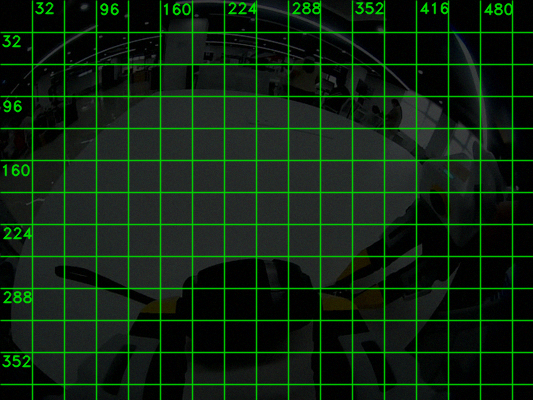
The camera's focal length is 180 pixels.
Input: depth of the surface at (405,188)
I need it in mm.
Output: 373 mm
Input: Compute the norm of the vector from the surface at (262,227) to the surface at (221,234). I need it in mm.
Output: 49 mm
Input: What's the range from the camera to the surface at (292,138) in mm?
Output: 403 mm
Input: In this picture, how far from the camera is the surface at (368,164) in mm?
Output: 403 mm
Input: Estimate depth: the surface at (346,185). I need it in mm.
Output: 303 mm
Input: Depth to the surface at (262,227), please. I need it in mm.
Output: 209 mm
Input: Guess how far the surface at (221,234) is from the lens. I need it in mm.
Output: 193 mm
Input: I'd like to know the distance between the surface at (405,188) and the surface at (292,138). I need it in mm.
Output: 357 mm
